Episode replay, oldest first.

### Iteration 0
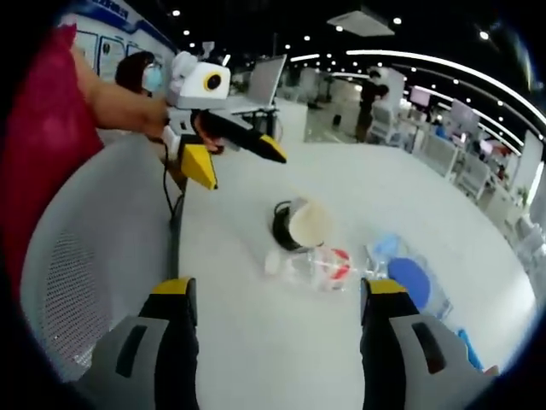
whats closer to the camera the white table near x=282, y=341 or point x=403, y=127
white table near x=282, y=341
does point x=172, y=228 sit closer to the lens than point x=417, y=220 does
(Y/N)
Y
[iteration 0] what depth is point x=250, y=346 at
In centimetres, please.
16.4
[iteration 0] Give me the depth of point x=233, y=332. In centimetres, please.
17.8

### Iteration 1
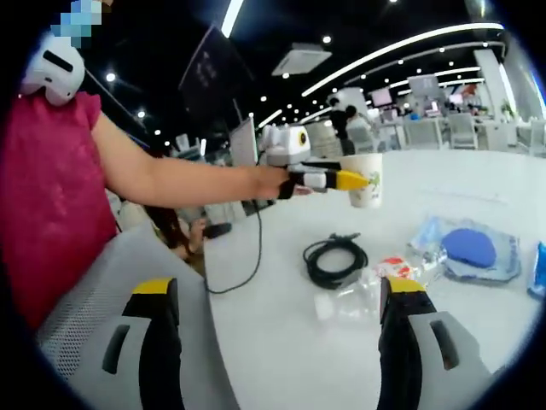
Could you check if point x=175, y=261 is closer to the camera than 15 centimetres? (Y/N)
N
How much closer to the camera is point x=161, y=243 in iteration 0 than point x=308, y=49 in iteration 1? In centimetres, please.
199.9
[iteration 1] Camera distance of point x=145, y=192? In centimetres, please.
26.2

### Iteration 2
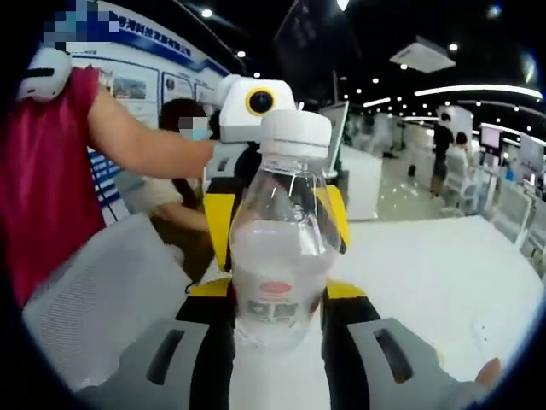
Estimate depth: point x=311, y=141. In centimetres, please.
7.7
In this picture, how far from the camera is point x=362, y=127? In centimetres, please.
433.6
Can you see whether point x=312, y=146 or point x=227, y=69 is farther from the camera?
point x=227, y=69
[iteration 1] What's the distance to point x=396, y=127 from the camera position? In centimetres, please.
274.2
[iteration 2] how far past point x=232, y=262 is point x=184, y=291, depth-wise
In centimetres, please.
21.0
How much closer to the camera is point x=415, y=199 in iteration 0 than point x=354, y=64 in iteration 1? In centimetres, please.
272.7
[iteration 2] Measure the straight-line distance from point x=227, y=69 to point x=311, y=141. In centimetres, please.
405.0
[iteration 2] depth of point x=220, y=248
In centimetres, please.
10.2
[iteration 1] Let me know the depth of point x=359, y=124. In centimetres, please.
247.4
